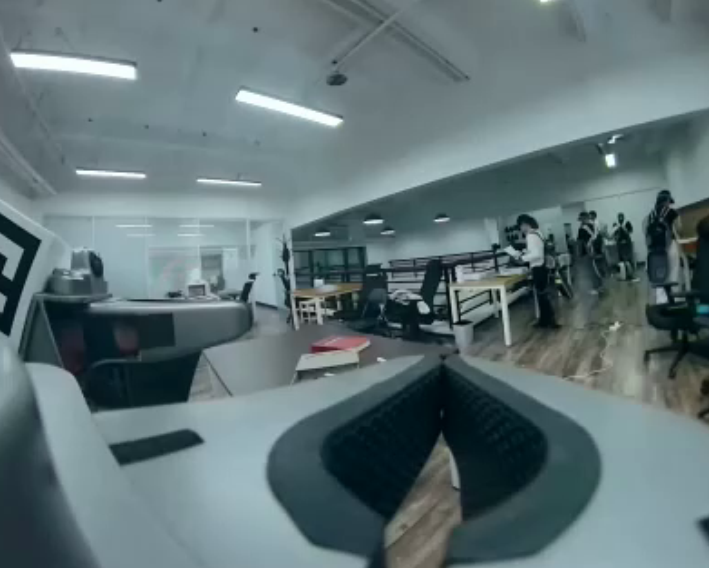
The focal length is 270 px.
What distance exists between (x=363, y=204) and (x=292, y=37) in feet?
8.348

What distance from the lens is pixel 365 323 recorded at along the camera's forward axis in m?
3.390

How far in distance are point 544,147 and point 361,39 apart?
2.206 metres

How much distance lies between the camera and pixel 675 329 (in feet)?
3.643

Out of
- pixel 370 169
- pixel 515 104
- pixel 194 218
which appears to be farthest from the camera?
pixel 194 218

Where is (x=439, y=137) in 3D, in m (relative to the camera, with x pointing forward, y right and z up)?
(2.914, 0.966, 1.788)

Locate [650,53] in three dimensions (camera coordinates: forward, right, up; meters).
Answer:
(0.897, 2.425, 1.956)

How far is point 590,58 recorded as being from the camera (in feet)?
4.456

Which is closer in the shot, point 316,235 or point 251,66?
point 251,66

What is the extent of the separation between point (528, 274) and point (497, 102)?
2130 mm

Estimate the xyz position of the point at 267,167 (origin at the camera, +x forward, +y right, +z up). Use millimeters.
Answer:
(5500, -1890, 2289)

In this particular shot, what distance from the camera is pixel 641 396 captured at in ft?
3.653

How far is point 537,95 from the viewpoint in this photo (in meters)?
1.880

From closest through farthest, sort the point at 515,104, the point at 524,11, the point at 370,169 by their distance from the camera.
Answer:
1. the point at 524,11
2. the point at 515,104
3. the point at 370,169

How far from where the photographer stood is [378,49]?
2.311 meters

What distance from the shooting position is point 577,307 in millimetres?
3161

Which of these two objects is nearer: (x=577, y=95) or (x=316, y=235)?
(x=577, y=95)

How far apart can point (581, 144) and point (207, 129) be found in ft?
16.955

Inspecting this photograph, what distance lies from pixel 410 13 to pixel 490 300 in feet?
13.260

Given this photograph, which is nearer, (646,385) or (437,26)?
(646,385)

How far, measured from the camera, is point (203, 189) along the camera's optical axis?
510.5 cm

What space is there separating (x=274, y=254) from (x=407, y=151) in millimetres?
3728

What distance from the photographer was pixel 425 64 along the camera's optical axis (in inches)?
94.18
